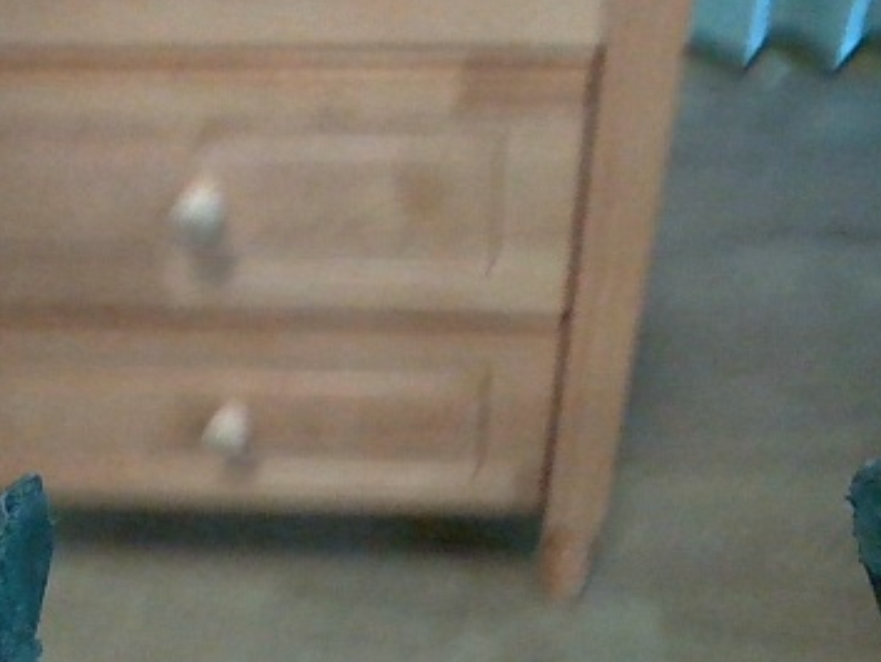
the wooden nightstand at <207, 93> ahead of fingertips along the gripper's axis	376mm
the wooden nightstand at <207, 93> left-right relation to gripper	Left
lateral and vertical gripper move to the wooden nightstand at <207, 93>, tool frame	80mm left / 90mm down
